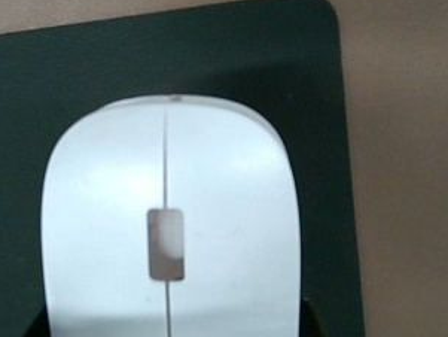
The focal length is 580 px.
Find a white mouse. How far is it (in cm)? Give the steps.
Location: (173, 230)
Edges: (45, 287), (299, 287)
Size in the image = 299 - 45 = 254 px
True size ≈ 5.7 cm
Depth = focal length · true size / size in the image = 580 · 5.7 / 254 = 13.0 cm
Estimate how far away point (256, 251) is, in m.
0.125
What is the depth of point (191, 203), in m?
0.123
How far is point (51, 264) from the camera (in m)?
0.127
